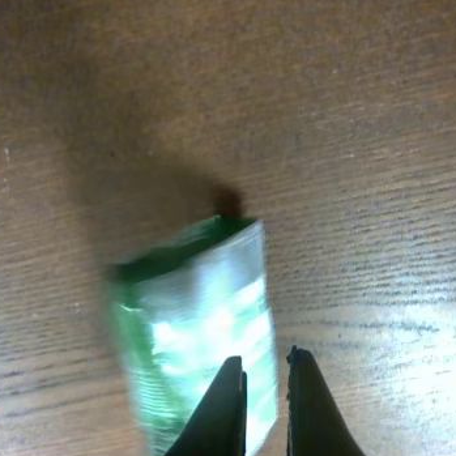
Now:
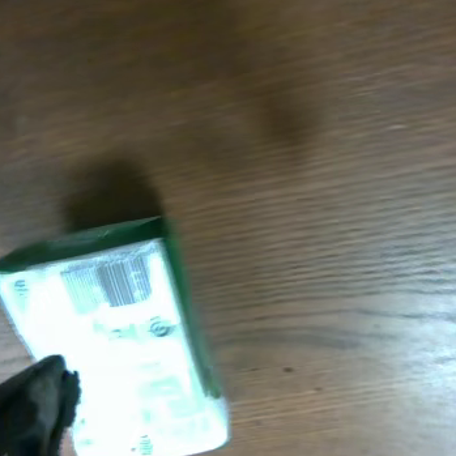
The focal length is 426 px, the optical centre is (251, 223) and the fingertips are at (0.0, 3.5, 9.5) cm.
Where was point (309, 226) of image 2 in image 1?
[275, 245]
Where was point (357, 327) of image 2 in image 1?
[321, 337]
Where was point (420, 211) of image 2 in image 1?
[371, 230]
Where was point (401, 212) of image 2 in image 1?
[356, 231]
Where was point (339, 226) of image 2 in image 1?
[302, 245]
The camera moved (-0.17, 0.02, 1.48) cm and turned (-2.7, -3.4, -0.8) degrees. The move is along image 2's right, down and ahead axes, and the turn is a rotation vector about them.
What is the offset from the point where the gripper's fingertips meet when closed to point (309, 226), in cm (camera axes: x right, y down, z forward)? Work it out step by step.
In image 1: (275, 245)
Lens distortion: small
With the camera's turn undone = (275, 245) rotated by (2.7, 3.4, 0.8) degrees = (300, 225)
Disparity in x = 300 - 309 = -9 px, too small to triangulate
Depth by eye ≈ 14.9 cm
Right of the camera = (x - centre x) * depth / focal length = (309 - 251) * 14.9 / 426 = 2.0 cm
Down from the camera = (y - centre y) * depth / focal length = (226 - 223) * 14.9 / 426 = 0.1 cm
From the fingertips = (right, down, depth) - fingertips = (2.0, 0.1, 14.9) - (0.0, 3.5, 9.5) = (2.0, -3.4, 5.4) cm
If I closed now, would that point be between the fingertips? no
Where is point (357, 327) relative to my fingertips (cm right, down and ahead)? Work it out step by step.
In image 1: (321, 337)
Lens distortion: small, but there's too little parallax to triangulate reliably
Depth by eye ≈ 16.3 cm
Right of the camera = (x - centre x) * depth / focal length = (357 - 251) * 16.3 / 426 = 4.1 cm
Down from the camera = (y - centre y) * depth / focal length = (327 - 223) * 16.3 / 426 = 4.0 cm
From the fingertips = (right, down, depth) - fingertips = (4.1, 4.0, 16.3) - (0.0, 3.5, 9.5) = (4.1, 0.5, 6.8) cm
If I closed now, would that point be between the fingertips? no
